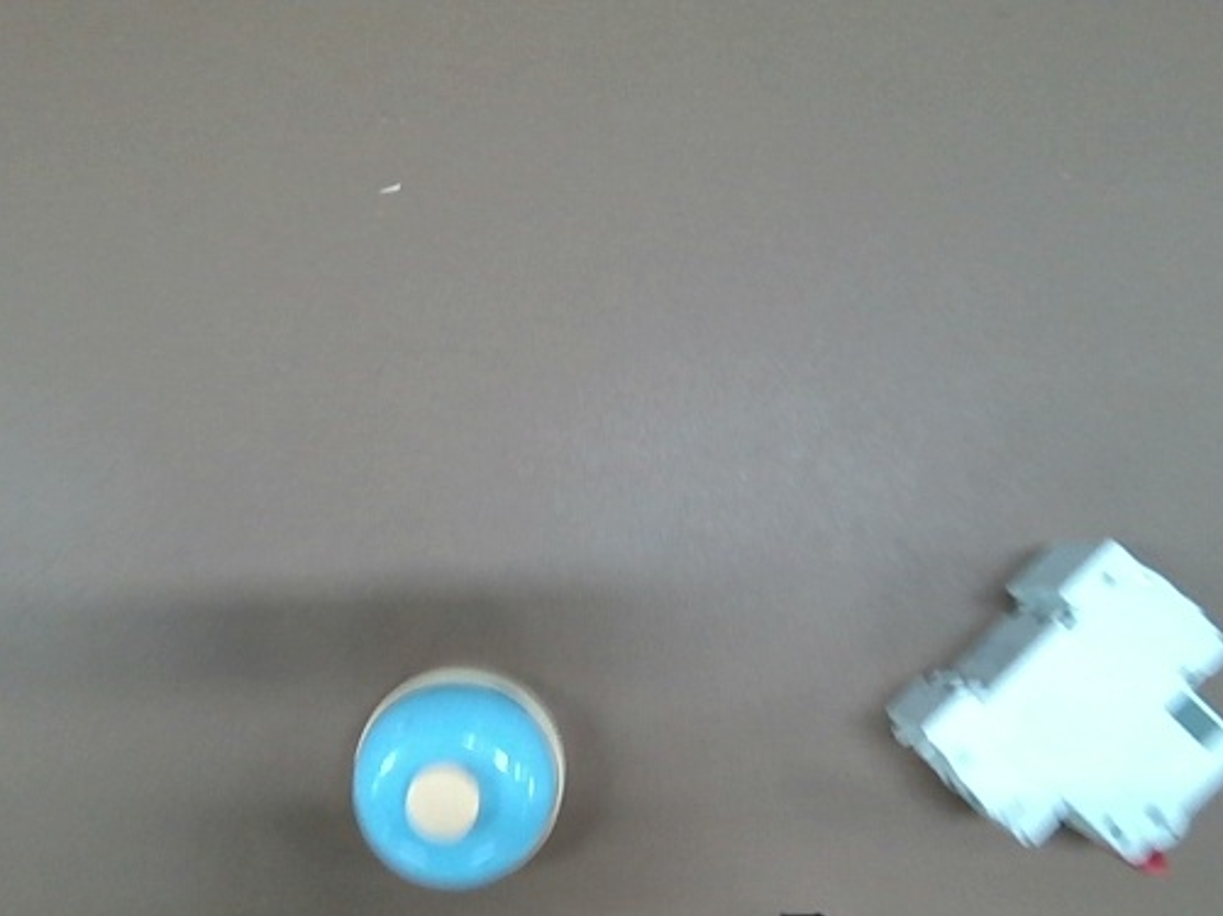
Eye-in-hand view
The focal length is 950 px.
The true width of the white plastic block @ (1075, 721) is 8 centimetres.
